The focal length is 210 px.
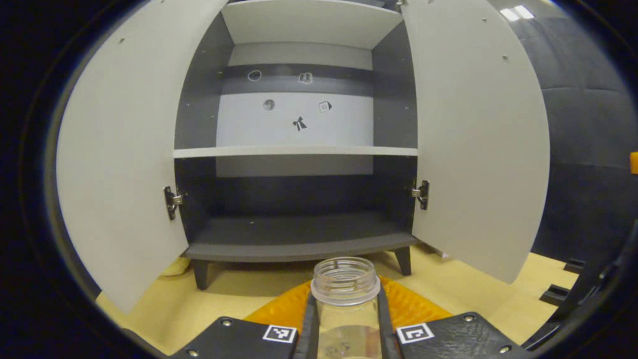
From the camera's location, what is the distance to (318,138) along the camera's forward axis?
0.625 meters

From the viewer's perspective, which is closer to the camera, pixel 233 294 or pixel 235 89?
pixel 233 294

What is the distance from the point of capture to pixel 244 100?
0.556 meters

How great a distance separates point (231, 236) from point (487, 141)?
0.486 metres

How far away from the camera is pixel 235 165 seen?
0.531 m

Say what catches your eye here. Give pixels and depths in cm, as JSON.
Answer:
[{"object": "cabinet", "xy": [295, 137], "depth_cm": 61.2}, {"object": "bottle", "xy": [347, 326], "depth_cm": 8.6}]

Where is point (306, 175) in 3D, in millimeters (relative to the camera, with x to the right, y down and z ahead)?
(-35, -12, 571)

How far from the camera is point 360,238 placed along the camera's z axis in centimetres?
37.9

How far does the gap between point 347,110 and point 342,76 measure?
144 mm

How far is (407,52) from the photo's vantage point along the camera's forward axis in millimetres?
340

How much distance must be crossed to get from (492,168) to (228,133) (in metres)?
0.646

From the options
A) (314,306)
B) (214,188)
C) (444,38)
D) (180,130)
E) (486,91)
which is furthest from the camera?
(214,188)

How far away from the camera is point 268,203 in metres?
0.564

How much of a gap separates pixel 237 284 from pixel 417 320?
16.88 inches

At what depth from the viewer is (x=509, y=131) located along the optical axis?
0.507ft

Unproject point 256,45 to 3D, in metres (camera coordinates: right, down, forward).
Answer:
(-0.234, -0.516, 0.523)

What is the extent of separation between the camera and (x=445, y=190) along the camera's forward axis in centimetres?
27.9

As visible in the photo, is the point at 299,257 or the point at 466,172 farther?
the point at 299,257
